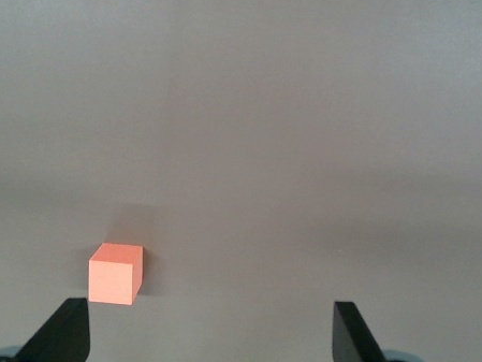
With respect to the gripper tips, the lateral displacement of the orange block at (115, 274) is 0.158m to the left.
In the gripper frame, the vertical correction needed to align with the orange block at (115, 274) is 0.145m down.
